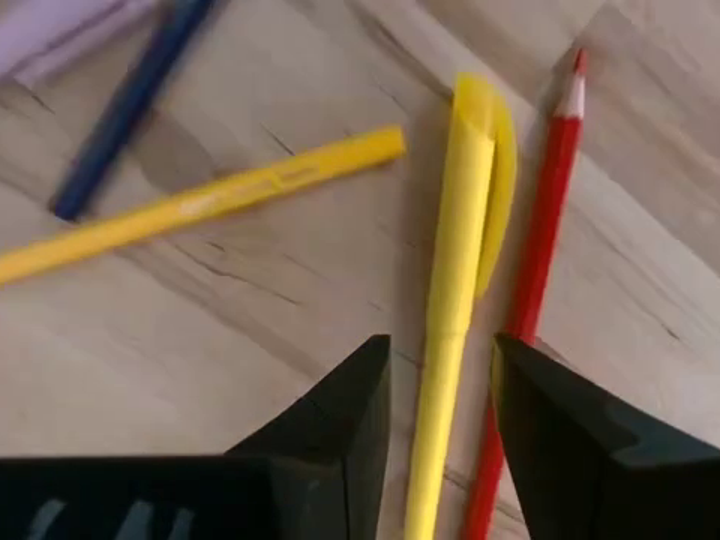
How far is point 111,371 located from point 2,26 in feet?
0.288

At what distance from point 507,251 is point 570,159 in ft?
0.091

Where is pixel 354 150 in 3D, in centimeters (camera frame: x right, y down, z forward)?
(-0.1, -2.9, 11.9)

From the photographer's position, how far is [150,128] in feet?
0.401

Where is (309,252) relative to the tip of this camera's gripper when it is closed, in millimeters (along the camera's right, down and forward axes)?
(-32, -23, 21)

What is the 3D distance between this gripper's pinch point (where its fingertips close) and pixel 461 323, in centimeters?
1.8

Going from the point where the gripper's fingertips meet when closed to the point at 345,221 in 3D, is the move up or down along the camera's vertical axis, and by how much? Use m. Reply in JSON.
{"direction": "up", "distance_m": 0.031}

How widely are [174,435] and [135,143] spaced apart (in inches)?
3.26

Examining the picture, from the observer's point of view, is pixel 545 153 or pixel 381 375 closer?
pixel 381 375

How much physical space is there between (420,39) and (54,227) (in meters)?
0.103

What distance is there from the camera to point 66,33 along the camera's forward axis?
0.382ft

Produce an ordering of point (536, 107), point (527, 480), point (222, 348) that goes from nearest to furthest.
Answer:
1. point (527, 480)
2. point (536, 107)
3. point (222, 348)

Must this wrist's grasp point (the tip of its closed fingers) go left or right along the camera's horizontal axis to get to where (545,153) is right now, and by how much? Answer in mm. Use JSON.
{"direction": "right", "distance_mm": 27}

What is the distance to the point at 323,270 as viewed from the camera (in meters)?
0.130

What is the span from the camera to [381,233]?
4.97 inches

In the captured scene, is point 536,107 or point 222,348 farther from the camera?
point 222,348

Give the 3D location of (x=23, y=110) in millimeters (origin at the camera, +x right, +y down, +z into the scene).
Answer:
(-80, -38, 122)

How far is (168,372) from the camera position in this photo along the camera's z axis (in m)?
0.140

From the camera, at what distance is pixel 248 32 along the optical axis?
115mm

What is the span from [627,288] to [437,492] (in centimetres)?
8.1

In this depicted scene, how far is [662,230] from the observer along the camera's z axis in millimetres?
122

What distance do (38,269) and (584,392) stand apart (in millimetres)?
133

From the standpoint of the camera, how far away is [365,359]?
0.292 feet

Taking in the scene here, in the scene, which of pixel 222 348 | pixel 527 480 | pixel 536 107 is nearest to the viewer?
pixel 527 480

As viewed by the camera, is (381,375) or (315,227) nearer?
(381,375)

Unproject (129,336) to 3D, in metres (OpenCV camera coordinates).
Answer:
(-0.063, 0.018, 0.138)

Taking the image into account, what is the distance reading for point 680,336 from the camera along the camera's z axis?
0.427ft
